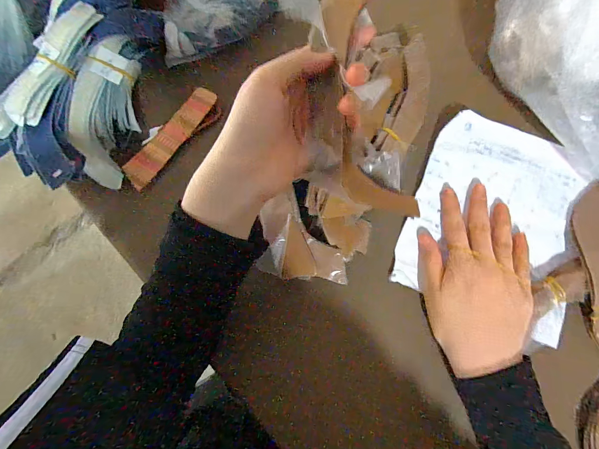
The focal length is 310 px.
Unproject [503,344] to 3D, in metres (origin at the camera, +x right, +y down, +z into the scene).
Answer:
(0.167, 0.098, 0.251)

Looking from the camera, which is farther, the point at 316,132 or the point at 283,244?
the point at 283,244

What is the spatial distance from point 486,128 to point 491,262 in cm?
14.2

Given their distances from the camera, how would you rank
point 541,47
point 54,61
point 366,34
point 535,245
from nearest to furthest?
point 366,34, point 541,47, point 54,61, point 535,245

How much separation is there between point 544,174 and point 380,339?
0.791 feet

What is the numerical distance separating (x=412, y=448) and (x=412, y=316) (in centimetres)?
12.6

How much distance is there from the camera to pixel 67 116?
0.980 ft

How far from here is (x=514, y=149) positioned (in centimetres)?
32.0

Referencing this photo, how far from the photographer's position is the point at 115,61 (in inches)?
12.83

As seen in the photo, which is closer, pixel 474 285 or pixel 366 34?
pixel 366 34

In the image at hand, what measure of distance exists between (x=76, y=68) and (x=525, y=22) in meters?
0.413

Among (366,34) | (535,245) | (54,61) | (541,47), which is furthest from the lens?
(535,245)

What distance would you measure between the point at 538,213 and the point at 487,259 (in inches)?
3.41

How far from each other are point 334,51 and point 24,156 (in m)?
0.311

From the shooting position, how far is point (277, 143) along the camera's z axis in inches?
8.91

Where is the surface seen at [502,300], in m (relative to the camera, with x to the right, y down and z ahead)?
(0.177, 0.066, 0.265)

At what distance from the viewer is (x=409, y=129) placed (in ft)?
1.052

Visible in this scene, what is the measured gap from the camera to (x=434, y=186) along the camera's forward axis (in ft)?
1.050

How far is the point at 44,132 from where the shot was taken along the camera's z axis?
28.5 centimetres

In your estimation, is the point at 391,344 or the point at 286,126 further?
the point at 391,344

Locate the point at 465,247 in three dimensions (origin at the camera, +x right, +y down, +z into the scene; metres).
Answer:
(0.160, 0.022, 0.294)

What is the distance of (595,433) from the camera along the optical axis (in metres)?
0.270

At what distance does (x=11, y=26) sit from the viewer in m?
0.297
